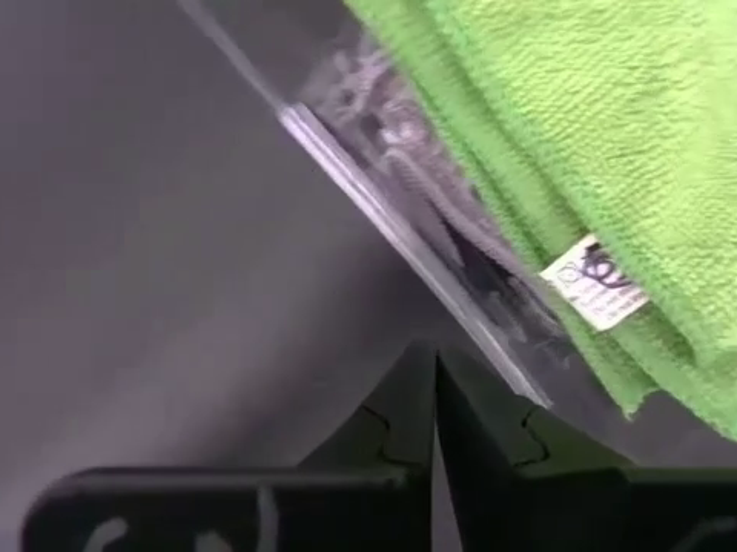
**Which one is less deep in the scene, pixel (372, 446) or pixel (269, 446)?**
Pixel (372, 446).

**Find the depth of pixel (148, 241).**
19.3 cm.

**Tell me how far into the scene pixel (263, 223) sits, measured from the camera.**
18.6 cm.

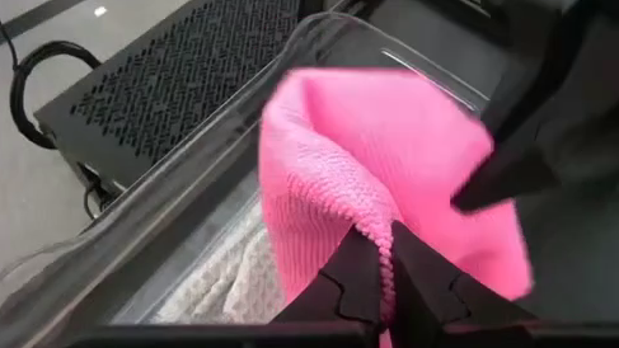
**Which one is less deep in the scene, pixel (153, 161) or pixel (575, 67)?**
Pixel (575, 67).

**Find the depth of pixel (478, 38).**
43.9 cm.

**Tell me how far into the scene pixel (586, 1) sits, measured from the camera.**
13.5 cm.

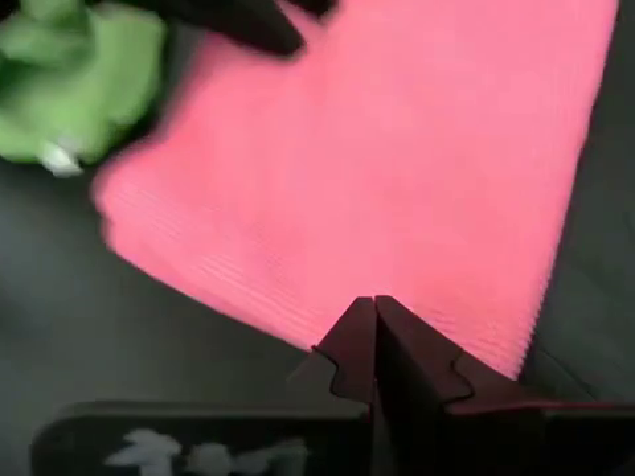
**Which one is less deep in the scene, pixel (50, 270) or pixel (216, 168)?**
Pixel (216, 168).

**Find the depth of pixel (287, 90).**
17.8 cm.

**Tell me how far into the scene pixel (454, 277) sits, measured from the camera.**
12.4 cm.

